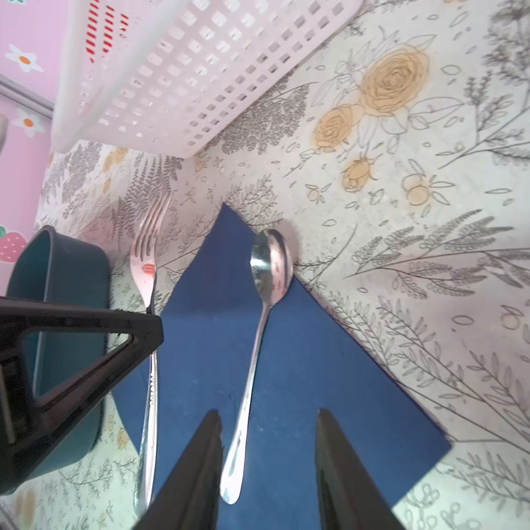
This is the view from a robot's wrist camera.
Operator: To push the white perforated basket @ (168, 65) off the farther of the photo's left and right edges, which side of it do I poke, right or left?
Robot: Left.
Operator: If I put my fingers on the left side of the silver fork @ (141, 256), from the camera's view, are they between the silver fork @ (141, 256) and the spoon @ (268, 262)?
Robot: No.
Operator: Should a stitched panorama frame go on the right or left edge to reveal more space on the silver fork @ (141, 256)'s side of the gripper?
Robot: Left.
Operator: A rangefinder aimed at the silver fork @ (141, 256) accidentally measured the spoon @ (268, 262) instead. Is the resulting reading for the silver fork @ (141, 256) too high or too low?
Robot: Too low.
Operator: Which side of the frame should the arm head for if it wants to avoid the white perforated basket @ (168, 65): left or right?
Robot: Right.
